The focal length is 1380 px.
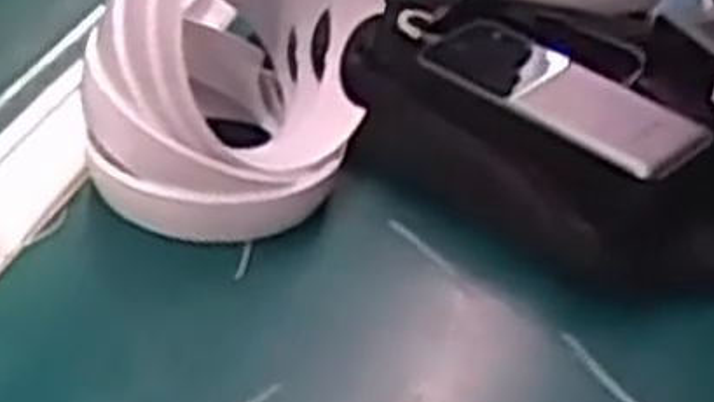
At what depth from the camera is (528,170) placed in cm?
60.8

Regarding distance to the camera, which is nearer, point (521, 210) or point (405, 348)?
point (405, 348)

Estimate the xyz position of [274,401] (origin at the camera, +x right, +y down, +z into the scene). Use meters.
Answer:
(-0.031, 0.075, 0.516)

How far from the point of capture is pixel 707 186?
614mm

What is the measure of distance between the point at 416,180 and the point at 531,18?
0.529 ft

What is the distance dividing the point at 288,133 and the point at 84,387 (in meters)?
0.188

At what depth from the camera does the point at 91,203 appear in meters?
0.600

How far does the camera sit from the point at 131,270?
0.570 m

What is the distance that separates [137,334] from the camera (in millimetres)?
526

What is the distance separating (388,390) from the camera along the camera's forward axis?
53.1 centimetres

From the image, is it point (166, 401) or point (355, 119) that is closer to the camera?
point (166, 401)

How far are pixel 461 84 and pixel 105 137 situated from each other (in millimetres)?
162

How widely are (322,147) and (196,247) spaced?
0.077 meters

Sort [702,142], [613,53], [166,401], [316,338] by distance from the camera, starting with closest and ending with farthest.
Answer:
[166,401] < [316,338] < [702,142] < [613,53]

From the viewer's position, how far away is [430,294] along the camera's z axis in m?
0.595

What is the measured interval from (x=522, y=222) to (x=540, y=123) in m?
0.043

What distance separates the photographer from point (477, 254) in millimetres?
618

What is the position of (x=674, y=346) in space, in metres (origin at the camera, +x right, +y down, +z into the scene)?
(0.127, 0.059, 0.577)

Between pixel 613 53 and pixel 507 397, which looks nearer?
pixel 507 397

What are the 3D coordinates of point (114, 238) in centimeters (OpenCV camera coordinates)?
(-10.4, 1.6, 58.9)

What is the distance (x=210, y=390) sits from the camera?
19.97 inches

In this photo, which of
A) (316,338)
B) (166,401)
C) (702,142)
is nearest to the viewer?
(166,401)

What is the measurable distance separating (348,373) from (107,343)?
9.4 cm
